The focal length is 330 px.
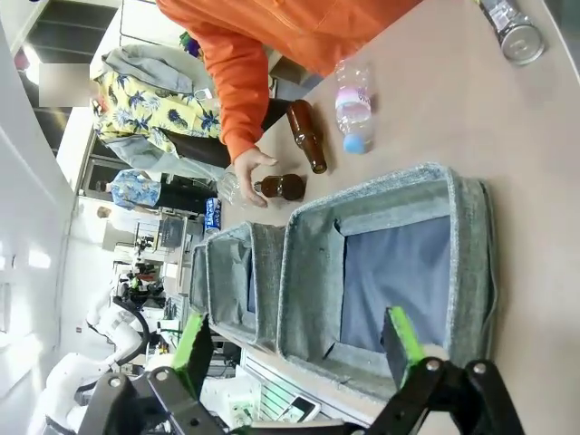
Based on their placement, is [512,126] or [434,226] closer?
[512,126]

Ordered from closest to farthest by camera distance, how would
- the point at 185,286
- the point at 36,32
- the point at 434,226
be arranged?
the point at 434,226 < the point at 185,286 < the point at 36,32

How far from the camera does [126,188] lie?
386.4 centimetres

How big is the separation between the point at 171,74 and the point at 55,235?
4582 mm

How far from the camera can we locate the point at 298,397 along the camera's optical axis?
2.428 feet

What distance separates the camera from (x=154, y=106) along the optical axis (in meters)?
1.08

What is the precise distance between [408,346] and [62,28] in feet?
16.26

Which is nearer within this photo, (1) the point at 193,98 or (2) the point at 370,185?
(2) the point at 370,185

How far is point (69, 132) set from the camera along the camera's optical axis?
13.428ft

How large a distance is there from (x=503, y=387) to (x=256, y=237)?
49.4cm

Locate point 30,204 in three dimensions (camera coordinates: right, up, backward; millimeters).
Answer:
(-3162, 234, -3090)

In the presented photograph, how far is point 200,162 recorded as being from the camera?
4.350ft

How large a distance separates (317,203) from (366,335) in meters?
0.19

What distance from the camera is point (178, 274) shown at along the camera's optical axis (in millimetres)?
2295

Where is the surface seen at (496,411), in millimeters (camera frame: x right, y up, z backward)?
(58, -53, -67)

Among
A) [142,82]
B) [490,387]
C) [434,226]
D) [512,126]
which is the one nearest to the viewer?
[490,387]

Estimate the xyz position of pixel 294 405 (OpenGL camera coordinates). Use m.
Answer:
(0.013, -0.447, -0.718)

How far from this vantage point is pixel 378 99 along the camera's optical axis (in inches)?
18.70

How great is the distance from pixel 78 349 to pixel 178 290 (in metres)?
3.93

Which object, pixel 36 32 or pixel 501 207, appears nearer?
pixel 501 207

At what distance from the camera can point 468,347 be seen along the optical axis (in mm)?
231

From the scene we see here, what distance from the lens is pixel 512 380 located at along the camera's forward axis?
22.5 centimetres

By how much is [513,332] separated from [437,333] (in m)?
0.09
